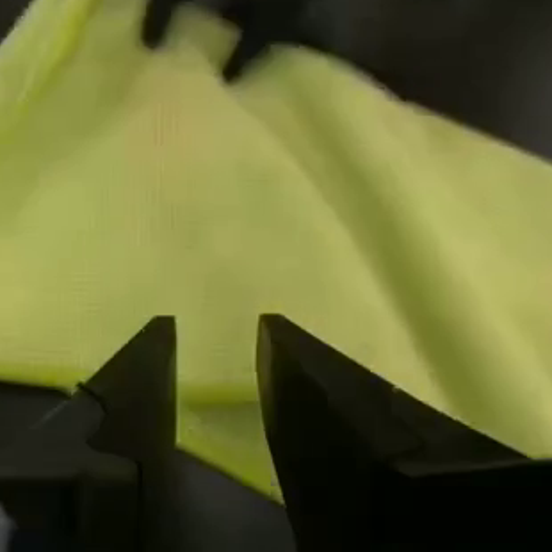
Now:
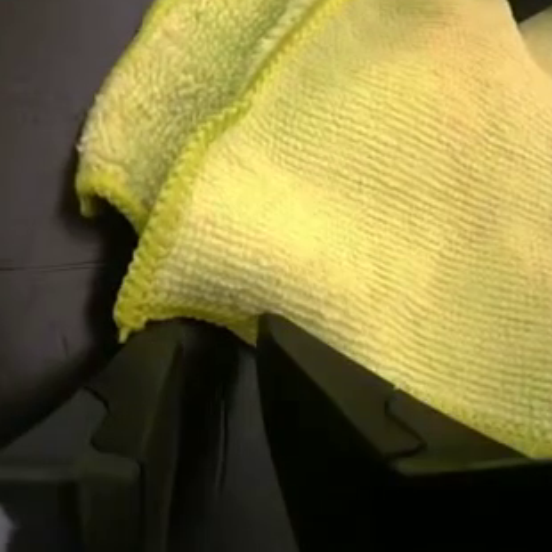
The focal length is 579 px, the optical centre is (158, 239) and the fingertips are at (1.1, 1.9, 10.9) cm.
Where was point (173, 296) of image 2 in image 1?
out of view
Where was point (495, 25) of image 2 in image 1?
[208, 93]
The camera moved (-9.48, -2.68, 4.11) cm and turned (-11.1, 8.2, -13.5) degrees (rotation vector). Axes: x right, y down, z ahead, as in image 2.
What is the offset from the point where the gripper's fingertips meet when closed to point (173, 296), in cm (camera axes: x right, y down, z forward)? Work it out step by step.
In image 1: out of view, so can't triangulate
Depth ≈ 10.7 cm
Right of the camera = (x - centre x) × depth / focal length = (173 - 158) × 10.7 / 579 = 0.3 cm
Down from the camera = (y - centre y) × depth / focal length = (296 - 239) × 10.7 / 579 = 1.1 cm
From the fingertips = (right, down, depth) - fingertips = (0.3, 1.1, 10.7) - (1.1, 1.9, 10.9) = (-0.8, -0.8, -0.2) cm
Is that point where the fingertips would close? yes
